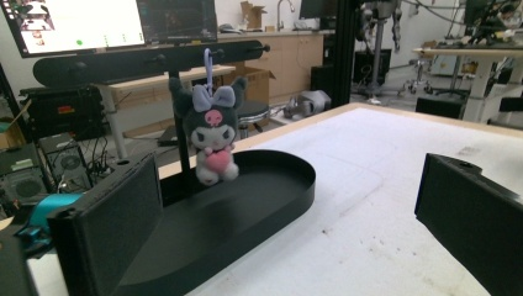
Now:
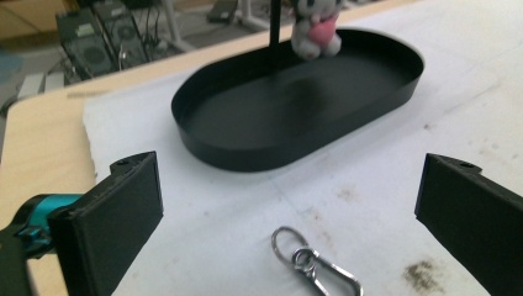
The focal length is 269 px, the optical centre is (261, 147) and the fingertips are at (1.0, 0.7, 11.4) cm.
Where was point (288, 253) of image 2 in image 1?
out of view
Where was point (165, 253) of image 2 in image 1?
out of view
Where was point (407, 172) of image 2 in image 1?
[305, 282]
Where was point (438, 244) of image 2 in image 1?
out of view
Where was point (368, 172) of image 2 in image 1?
[268, 288]
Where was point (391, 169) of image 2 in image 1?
[291, 281]
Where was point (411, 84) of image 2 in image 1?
[307, 193]
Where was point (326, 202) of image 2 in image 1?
out of view
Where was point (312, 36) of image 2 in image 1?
[208, 165]
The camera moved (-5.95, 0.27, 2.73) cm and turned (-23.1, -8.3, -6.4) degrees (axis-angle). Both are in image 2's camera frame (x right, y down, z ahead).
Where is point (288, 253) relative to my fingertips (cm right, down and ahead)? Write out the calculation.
Match in image 1: out of view, so can't triangulate
Estimated depth ≈ 18.7 cm
Right of the camera = (x - centre x) × depth / focal length = (288 - 261) × 18.7 / 269 = 1.9 cm
Down from the camera = (y - centre y) × depth / focal length = (253 - 147) × 18.7 / 269 = 7.4 cm
From the fingertips = (right, down, depth) - fingertips = (1.9, 7.4, 18.7) - (1.0, 0.7, 11.4) = (0.9, 6.7, 7.3) cm
Is that point where the fingertips would close? no
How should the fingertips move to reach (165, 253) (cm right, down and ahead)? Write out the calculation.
Match in image 1: out of view, so can't triangulate
Estimated depth ≈ 18.9 cm
Right of the camera = (x - centre x) × depth / focal length = (165 - 261) × 18.9 / 269 = -6.7 cm
Down from the camera = (y - centre y) × depth / focal length = (253 - 147) × 18.9 / 269 = 7.4 cm
From the fingertips = (right, down, depth) - fingertips = (-6.7, 7.4, 18.9) - (1.0, 0.7, 11.4) = (-7.7, 6.7, 7.5) cm
Is that point where the fingertips would close? no
